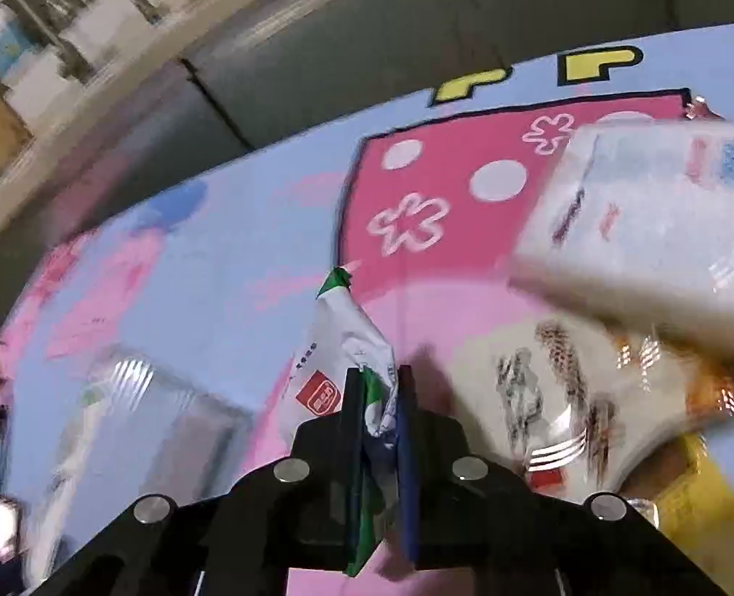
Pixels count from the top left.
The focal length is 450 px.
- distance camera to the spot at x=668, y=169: 10.4 centimeters.
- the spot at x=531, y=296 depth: 16.6 centimeters.
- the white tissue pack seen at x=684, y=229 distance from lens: 9.4 centimeters.
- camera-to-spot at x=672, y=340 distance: 10.9 centimeters.
